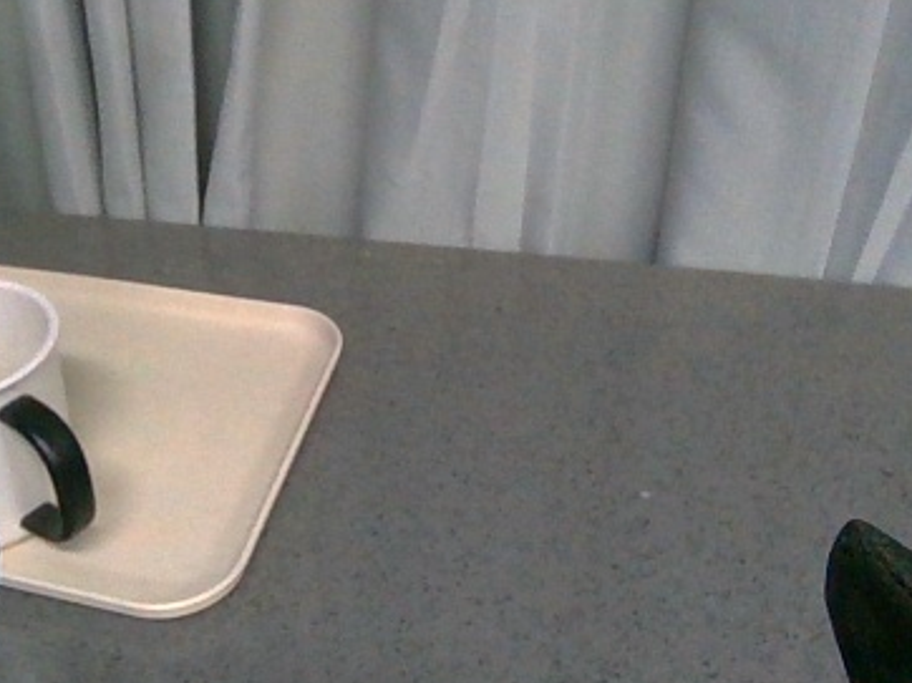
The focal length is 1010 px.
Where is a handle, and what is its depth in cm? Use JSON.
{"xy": [64, 517], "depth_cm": 40.2}
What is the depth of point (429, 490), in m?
0.466
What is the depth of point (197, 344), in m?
0.572
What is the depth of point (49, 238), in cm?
68.9
